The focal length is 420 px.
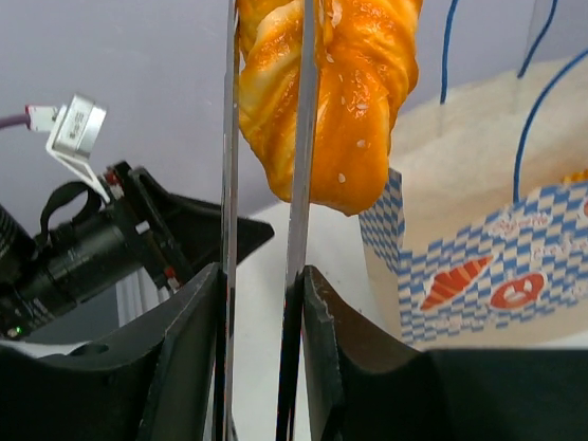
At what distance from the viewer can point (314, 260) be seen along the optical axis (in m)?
0.642

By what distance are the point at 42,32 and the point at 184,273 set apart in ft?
1.269

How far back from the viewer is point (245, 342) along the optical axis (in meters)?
0.583

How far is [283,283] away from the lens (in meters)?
0.632

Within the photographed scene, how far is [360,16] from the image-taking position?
0.168 m

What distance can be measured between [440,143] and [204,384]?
382mm

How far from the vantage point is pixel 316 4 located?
15.6 cm

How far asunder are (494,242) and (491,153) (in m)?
0.163

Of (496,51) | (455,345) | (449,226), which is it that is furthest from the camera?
(496,51)

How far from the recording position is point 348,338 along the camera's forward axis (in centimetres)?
8.3

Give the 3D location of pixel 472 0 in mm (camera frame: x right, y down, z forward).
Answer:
(275, -339, 649)

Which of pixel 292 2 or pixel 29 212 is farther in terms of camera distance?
pixel 29 212

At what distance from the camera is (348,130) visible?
0.153 meters

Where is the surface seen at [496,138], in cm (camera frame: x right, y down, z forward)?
(21.0, -8.6, 43.7)

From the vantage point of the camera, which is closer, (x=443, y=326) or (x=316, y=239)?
(x=443, y=326)

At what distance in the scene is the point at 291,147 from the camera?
15.0cm

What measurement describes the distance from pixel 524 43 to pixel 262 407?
2.442 ft

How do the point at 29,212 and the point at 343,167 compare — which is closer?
the point at 343,167

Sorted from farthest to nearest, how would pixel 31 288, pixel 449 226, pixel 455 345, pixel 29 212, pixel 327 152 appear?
pixel 29 212 > pixel 449 226 > pixel 455 345 > pixel 31 288 > pixel 327 152

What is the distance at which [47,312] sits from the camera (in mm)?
287

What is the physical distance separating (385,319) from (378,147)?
42.7cm

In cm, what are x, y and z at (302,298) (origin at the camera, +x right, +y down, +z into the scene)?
(0.3, 2.6, 13.5)

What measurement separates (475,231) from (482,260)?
0.044 metres
